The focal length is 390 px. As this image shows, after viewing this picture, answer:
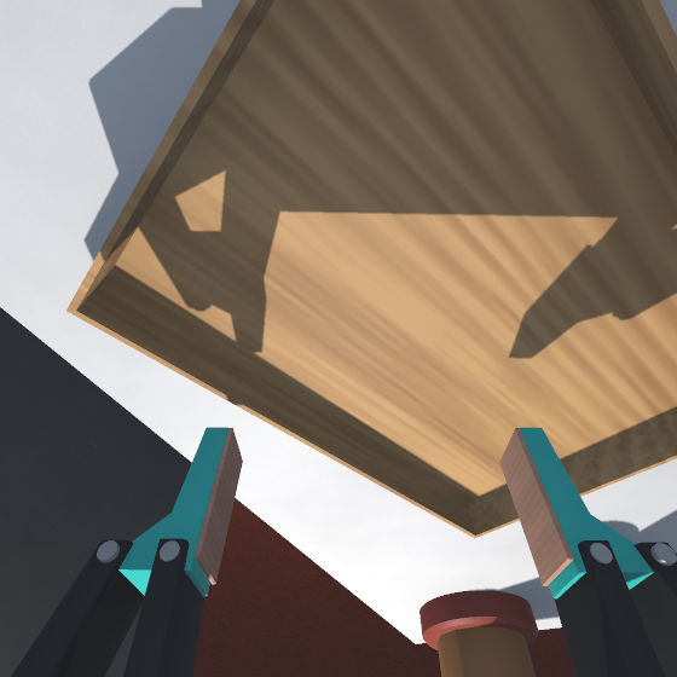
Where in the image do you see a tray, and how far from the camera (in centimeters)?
[420,238], 12.1 centimeters

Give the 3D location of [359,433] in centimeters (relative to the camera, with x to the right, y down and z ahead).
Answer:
(1.0, 4.4, 18.1)

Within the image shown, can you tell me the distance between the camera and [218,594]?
229.5 centimetres

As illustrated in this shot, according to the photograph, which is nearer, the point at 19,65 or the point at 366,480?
the point at 19,65

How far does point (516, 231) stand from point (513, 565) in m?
0.25

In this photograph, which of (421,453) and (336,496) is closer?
(421,453)

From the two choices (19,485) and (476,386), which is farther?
(19,485)

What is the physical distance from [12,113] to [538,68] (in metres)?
0.14

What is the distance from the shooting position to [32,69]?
9.9 cm

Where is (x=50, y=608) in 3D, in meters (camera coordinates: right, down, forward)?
(-0.316, 0.296, 0.426)

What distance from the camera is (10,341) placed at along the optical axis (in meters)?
0.48

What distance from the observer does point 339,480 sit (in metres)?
0.21

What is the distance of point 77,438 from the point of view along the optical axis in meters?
0.52

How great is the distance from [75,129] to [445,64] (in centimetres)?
10.0

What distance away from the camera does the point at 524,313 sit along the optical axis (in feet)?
0.45

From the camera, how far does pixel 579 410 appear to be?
16.7 cm

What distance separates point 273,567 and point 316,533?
6.947ft

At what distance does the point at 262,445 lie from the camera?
0.19 meters
